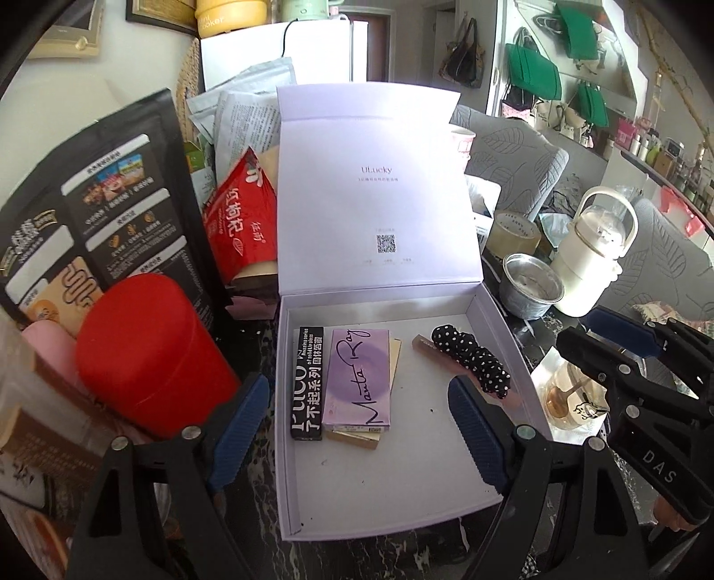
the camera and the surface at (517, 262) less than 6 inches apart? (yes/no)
No.
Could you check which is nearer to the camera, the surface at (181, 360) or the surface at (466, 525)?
The surface at (181, 360).
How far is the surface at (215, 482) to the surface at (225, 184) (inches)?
About 13.5 inches.
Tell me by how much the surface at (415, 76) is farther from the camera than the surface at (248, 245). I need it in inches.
About 76.3 inches.
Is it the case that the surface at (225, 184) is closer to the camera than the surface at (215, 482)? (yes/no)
No.
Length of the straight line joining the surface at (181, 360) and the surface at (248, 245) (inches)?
About 6.2 inches.
